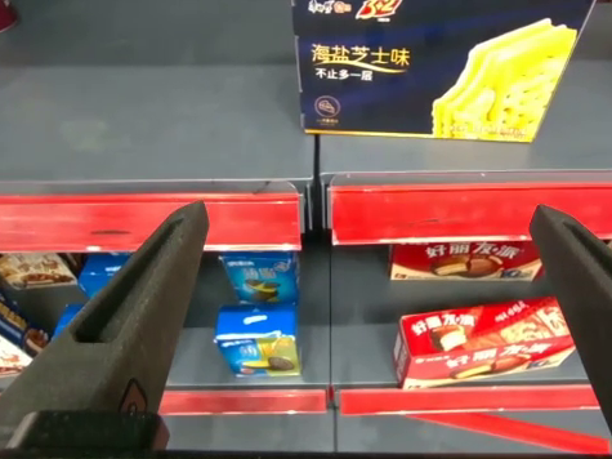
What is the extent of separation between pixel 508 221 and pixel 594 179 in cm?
6.0

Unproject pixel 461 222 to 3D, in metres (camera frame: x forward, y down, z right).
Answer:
(0.268, -0.005, 0.102)

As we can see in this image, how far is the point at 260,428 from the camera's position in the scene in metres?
0.64

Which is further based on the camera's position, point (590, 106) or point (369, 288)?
point (369, 288)

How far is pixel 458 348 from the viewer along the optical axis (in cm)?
50.1

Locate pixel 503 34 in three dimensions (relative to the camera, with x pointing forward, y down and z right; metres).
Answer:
(0.222, -0.108, 0.109)

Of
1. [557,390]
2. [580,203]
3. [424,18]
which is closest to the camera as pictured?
[424,18]

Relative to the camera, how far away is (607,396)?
8.4 cm

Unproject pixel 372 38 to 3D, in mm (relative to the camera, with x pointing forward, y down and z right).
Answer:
(237, -109, 38)

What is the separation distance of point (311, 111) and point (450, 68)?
0.09 m

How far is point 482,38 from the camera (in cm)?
22.6

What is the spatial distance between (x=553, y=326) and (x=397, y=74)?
1.373 feet

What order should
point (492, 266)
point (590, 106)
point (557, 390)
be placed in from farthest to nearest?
1. point (492, 266)
2. point (557, 390)
3. point (590, 106)

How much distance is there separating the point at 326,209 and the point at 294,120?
0.251ft

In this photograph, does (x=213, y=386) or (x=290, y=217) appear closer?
(x=290, y=217)

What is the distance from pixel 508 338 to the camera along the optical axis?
501mm

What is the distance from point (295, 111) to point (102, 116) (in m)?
0.15

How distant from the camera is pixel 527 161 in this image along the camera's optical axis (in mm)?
264

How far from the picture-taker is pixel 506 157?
267 millimetres

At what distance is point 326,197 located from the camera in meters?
0.28

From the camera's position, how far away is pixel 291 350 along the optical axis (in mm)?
539

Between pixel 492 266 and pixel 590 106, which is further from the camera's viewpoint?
pixel 492 266

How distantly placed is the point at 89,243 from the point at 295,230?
0.14 m
